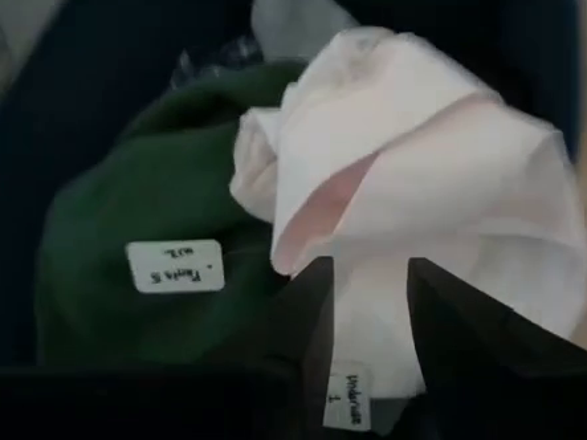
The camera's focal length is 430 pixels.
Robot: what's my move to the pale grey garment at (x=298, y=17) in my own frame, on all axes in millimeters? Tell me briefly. That's 39 mm left, 79 mm up and 273 mm forward.
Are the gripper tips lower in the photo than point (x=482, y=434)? No.
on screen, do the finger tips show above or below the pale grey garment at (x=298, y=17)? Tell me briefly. The finger tips appear below the pale grey garment at (x=298, y=17) in the image.
